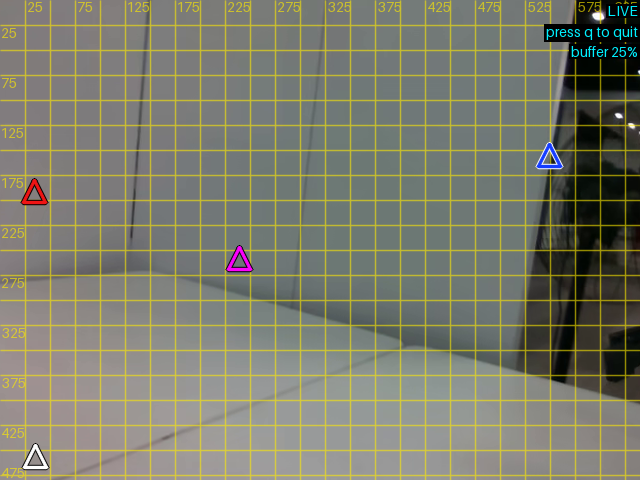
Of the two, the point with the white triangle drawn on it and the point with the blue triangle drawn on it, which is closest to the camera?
point with the white triangle drawn on it
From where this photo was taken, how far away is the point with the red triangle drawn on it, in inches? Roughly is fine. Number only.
41
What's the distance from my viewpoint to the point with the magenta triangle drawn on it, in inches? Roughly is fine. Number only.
45
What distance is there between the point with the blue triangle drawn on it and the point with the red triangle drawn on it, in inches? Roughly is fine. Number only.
32
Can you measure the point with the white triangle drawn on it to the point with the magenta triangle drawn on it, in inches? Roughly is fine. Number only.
27
